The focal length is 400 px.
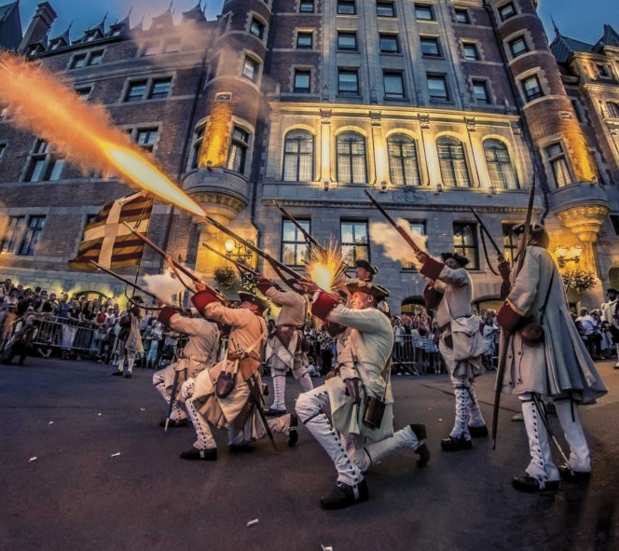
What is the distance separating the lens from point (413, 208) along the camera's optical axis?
19574mm

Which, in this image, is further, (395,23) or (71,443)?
(395,23)

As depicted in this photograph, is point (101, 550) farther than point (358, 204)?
No

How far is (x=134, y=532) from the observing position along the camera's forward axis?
2800 mm

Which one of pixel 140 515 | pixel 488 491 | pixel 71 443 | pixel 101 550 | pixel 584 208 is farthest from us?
pixel 584 208

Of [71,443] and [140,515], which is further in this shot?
[71,443]

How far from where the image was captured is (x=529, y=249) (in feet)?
13.9

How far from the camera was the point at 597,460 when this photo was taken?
4.29 metres

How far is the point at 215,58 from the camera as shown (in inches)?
821

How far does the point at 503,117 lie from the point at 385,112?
6335mm

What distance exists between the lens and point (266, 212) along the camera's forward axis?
1871 centimetres

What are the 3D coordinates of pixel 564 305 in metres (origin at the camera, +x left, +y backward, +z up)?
(-2.46, -4.16, -0.29)

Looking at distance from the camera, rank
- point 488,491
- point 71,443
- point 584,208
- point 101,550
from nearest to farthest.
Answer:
point 101,550, point 488,491, point 71,443, point 584,208

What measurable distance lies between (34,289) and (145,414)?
1286 cm

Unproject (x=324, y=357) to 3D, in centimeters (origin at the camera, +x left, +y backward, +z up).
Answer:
(-46, -1409, -285)

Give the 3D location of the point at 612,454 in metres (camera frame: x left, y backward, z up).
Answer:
(-3.03, -4.34, -1.81)

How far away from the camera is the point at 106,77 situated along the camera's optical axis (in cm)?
2426

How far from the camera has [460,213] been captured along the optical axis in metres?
19.8

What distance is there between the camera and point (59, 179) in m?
21.1

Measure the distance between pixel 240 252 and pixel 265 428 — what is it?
487 inches

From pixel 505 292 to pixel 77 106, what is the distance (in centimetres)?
2712

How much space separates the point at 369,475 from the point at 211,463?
1666 millimetres

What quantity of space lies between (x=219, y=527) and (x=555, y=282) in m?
3.81
